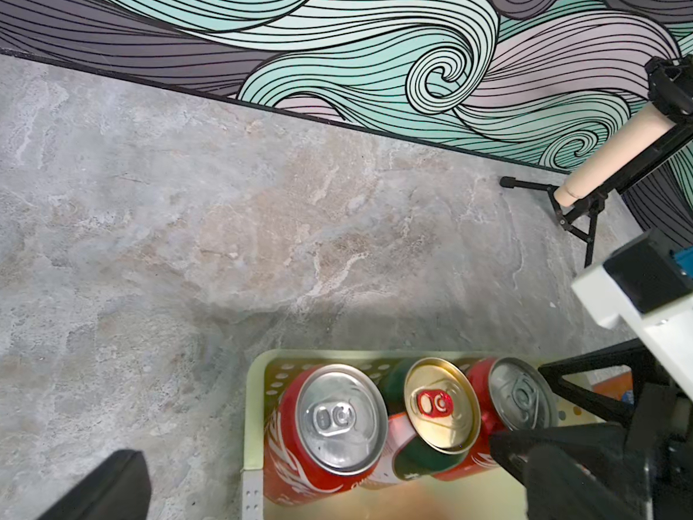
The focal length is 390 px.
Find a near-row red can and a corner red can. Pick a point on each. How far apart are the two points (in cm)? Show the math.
Near-row red can: pixel (328, 422), depth ≈ 21.2 cm
Corner red can: pixel (512, 390), depth ≈ 26.4 cm
Gap across the image ≈ 12.2 cm
Depth gap = 26.4 − 21.2 = 5.2 cm
Total distance = √(gap across the image² + depth gap²) = √(12.2² + 5.2²) = 13.3 cm
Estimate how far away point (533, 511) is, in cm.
9.3
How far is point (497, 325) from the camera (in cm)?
45.4
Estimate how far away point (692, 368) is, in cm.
20.0
